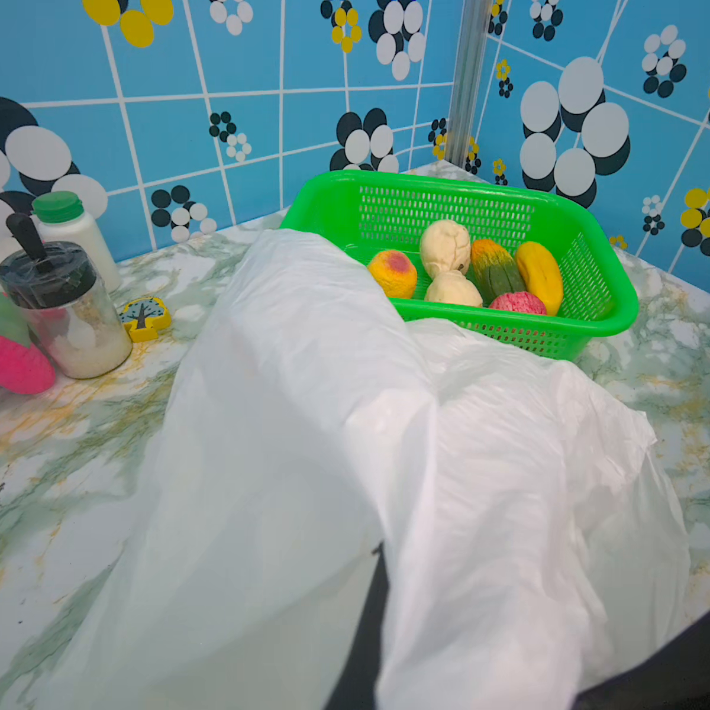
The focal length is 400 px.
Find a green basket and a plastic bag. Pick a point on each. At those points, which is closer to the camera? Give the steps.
Green basket: at (371, 210), depth ≈ 56.6 cm
Plastic bag: at (351, 430), depth ≈ 8.7 cm
Compare the depths: 8.7 < 56.6
Closer: plastic bag
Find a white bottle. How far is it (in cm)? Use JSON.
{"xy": [63, 220], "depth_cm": 41.5}
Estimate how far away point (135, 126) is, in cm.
49.9
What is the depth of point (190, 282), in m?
0.515
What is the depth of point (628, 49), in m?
0.597
